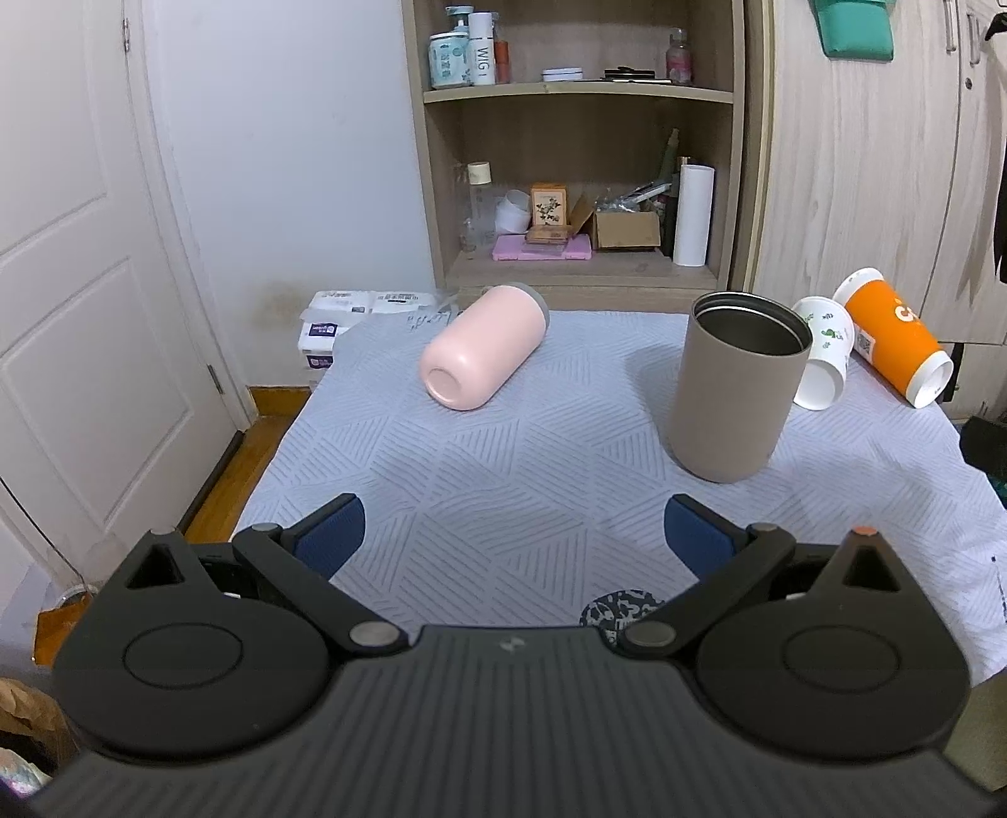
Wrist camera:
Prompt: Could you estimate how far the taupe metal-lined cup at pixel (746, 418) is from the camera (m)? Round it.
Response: Roughly 0.24 metres from the viewpoint.

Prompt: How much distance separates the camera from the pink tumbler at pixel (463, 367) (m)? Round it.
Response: I'd estimate 0.31 metres.

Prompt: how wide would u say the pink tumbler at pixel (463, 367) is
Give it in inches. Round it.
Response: 2 inches

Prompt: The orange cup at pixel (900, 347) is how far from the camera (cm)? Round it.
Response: It's roughly 31 centimetres from the lens.

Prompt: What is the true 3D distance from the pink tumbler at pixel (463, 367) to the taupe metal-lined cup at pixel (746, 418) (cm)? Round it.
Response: approx 18 centimetres

